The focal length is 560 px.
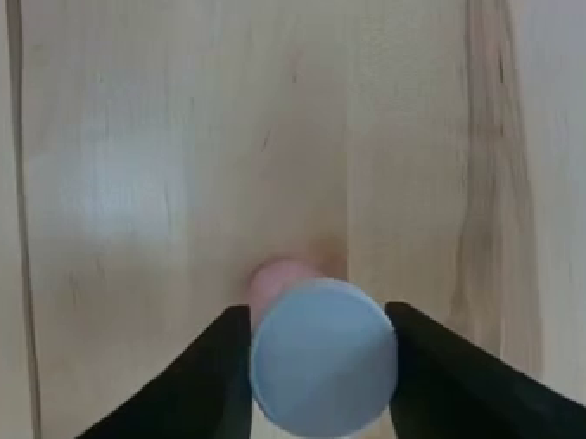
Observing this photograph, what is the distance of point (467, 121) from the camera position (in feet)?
0.532

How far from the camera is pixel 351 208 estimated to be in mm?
159

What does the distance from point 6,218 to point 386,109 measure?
4.24 inches

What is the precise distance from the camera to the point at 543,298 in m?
0.167

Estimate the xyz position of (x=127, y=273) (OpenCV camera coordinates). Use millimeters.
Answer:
(-45, 15, 152)

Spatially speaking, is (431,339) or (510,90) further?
(510,90)

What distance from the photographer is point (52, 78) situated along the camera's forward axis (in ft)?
0.487

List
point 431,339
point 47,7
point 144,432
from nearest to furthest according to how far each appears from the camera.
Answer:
point 144,432 < point 431,339 < point 47,7

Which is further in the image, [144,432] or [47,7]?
[47,7]

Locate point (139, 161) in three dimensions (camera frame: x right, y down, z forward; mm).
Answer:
(-42, -16, 152)

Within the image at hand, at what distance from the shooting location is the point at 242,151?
0.155m

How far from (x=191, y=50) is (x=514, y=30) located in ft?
0.299

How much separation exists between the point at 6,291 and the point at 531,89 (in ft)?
0.515

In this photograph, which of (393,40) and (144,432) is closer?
(144,432)

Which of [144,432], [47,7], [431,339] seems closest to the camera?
[144,432]

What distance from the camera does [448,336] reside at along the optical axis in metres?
0.090

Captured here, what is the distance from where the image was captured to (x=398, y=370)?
0.305ft

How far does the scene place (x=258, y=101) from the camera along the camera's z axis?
155mm

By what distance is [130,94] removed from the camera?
0.496 ft

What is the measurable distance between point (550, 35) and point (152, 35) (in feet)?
0.367

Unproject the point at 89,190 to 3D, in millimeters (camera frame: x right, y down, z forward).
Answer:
(-55, -8, 151)

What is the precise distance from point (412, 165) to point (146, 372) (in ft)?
0.309

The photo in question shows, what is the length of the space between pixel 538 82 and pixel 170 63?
10.4 centimetres
